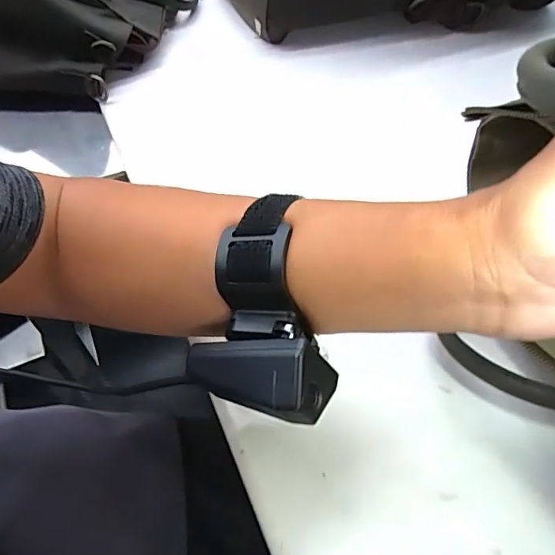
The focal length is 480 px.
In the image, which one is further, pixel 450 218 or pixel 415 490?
pixel 415 490

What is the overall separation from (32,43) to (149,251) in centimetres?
36.1

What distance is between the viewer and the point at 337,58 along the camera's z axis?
1.708 ft

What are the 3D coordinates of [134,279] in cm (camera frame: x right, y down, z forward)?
(-7.5, 0.1, 24.4)

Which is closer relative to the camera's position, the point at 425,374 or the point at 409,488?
the point at 409,488

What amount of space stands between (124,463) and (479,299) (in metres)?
0.30

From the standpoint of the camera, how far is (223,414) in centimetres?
29.9

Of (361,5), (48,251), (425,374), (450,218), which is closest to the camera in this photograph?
(450,218)

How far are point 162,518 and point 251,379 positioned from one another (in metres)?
0.22

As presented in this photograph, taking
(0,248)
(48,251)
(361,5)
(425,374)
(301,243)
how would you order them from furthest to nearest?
(361,5)
(425,374)
(48,251)
(0,248)
(301,243)

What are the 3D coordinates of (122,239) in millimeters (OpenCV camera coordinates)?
(-81, -20, 243)

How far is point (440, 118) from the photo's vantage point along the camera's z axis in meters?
0.54

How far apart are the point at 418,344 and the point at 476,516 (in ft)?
0.32

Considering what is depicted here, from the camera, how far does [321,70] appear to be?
0.53 m

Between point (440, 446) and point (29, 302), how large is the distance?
0.827 ft

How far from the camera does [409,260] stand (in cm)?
18.8

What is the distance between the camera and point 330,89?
535mm

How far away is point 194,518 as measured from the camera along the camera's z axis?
1.228ft

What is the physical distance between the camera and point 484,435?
0.951ft

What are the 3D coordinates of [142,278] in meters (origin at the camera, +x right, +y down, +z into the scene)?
(-0.070, 0.000, 0.241)

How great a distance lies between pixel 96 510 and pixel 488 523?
26.2 cm

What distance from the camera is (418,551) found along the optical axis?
0.841 feet

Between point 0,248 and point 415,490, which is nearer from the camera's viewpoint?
point 0,248
